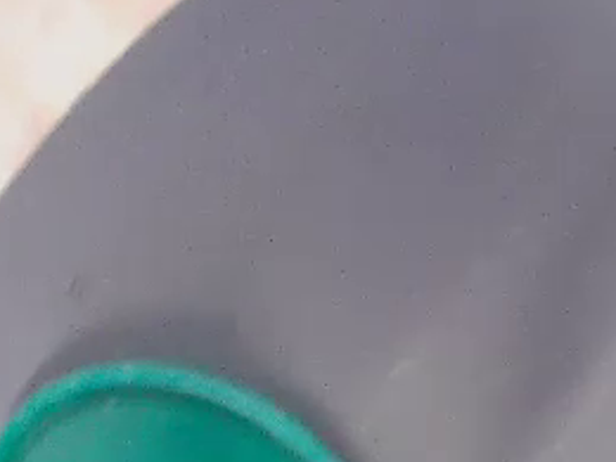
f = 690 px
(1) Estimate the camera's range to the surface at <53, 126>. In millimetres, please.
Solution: 131 millimetres
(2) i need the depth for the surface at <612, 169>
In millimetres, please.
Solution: 125 millimetres
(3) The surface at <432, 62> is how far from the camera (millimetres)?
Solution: 131 millimetres
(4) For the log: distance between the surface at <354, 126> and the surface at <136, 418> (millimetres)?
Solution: 69 millimetres
